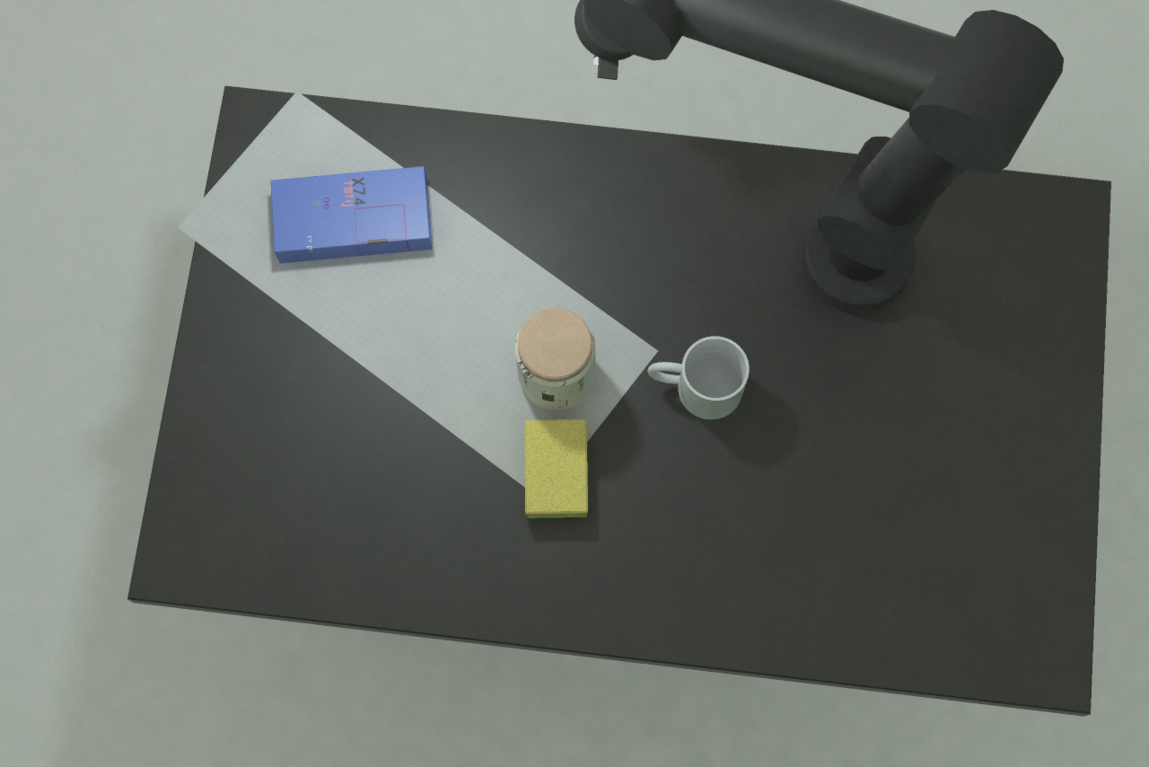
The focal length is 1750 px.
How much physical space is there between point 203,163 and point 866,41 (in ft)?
4.83

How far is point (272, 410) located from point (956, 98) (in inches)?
34.67

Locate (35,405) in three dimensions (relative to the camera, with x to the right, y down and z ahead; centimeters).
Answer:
(-81.7, 3.3, 266.0)

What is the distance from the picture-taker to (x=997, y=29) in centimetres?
152.5

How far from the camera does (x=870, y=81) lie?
156.9cm

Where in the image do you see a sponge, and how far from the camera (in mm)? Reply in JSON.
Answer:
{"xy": [556, 469], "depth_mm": 1949}

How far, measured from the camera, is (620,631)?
76.08 inches

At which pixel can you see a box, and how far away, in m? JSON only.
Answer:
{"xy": [351, 215], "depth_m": 2.027}

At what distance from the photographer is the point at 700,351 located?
1976 mm

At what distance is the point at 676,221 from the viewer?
81.26 inches

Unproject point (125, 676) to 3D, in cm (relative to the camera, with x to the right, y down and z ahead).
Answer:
(-65.2, 42.6, 254.7)

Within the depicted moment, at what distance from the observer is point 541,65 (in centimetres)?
281.0

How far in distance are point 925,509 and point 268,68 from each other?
138.1cm

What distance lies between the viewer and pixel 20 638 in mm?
2564

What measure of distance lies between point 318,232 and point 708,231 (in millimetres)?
455

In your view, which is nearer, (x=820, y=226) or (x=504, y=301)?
(x=820, y=226)

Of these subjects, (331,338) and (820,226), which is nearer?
(820,226)

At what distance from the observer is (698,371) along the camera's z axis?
79.11 inches
